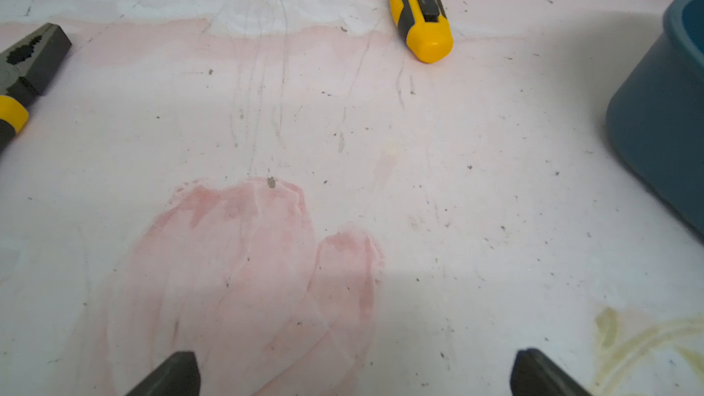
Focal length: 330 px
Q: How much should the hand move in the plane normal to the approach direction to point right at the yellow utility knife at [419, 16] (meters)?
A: Right 0.043m, up 0.080m.
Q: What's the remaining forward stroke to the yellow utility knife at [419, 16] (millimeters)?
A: 186mm.
